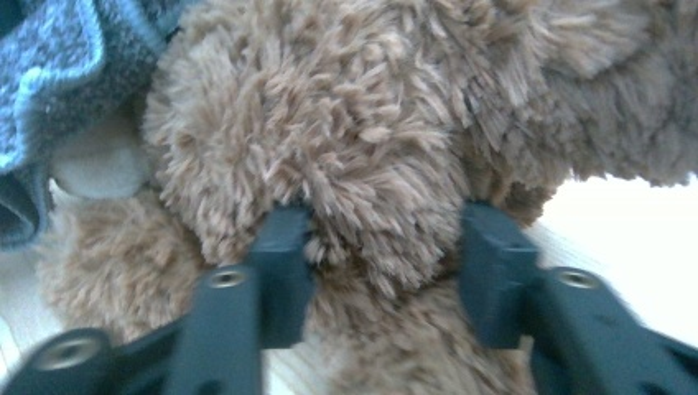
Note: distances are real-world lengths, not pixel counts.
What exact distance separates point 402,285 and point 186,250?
0.231 feet

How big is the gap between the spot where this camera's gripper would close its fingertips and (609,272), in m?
0.101

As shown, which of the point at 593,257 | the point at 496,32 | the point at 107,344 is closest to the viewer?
the point at 107,344

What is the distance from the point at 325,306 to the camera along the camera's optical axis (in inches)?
3.36

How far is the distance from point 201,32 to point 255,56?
0.063 ft

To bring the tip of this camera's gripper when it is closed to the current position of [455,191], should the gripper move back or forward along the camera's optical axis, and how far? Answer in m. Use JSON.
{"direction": "back", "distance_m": 0.026}

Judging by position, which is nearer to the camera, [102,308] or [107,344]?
[107,344]

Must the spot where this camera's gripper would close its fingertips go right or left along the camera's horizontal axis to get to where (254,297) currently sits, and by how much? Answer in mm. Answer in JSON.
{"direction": "left", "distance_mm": 26}

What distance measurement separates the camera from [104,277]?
10.4 cm

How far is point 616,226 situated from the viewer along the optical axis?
6.05 inches

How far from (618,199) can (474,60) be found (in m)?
0.130

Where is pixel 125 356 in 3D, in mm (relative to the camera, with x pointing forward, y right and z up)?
(59, -37, -27)

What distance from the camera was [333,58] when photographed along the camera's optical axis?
0.081 m

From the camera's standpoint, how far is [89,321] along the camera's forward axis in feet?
0.330

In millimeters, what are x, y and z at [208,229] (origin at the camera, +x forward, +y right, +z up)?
(100, -39, -9)

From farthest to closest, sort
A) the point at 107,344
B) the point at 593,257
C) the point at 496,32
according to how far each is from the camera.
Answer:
the point at 593,257 > the point at 496,32 > the point at 107,344

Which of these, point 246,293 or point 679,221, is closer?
point 246,293

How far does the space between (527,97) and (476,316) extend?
0.051 meters

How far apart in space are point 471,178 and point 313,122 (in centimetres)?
4.2

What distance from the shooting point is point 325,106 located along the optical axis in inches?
3.20

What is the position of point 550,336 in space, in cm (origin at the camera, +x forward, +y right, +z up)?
(6.5, 3.7, -2.6)

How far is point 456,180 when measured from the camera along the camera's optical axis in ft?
0.286

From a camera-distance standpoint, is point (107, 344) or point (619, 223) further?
point (619, 223)

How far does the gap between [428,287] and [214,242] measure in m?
0.059

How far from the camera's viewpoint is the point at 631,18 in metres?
0.072

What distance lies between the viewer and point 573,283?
0.223ft

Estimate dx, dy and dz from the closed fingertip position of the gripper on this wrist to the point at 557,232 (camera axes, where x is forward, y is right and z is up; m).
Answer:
(0.043, 0.082, -0.009)
